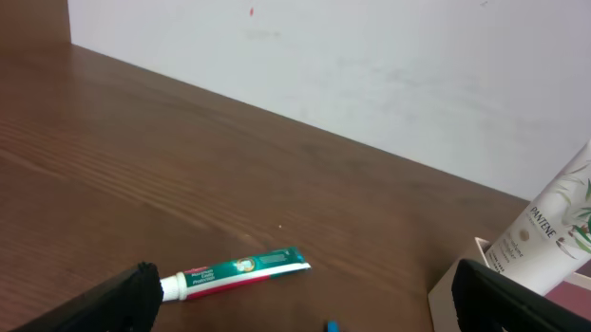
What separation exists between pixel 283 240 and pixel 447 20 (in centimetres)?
42.6

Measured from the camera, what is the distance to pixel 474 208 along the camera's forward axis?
0.52 metres

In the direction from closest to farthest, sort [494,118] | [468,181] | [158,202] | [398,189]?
[158,202]
[398,189]
[494,118]
[468,181]

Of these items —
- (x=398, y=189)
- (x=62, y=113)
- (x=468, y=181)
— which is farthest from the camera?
(x=468, y=181)

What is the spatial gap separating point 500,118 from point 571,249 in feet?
1.33

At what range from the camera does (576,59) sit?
477mm

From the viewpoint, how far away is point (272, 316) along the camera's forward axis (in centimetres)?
26.2

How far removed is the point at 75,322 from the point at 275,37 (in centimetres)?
54.4

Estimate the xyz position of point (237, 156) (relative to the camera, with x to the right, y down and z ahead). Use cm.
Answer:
(-8.5, -1.3, 45.0)

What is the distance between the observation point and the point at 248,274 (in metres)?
0.27

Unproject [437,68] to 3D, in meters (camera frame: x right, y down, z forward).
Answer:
(0.241, -0.165, 0.518)

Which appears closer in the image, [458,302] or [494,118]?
[458,302]

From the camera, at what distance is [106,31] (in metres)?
0.59

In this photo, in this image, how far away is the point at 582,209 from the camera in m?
0.20

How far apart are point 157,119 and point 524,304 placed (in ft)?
1.62

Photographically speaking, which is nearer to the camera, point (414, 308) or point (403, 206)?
point (414, 308)

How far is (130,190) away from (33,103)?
22.1cm

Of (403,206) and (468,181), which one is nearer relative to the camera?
(403,206)

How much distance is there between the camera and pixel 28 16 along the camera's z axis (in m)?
0.53

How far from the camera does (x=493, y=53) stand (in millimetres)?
492

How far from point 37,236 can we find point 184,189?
0.455ft

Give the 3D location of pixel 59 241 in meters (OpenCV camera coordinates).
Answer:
(-0.203, 0.065, 0.265)

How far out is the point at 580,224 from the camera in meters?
0.20
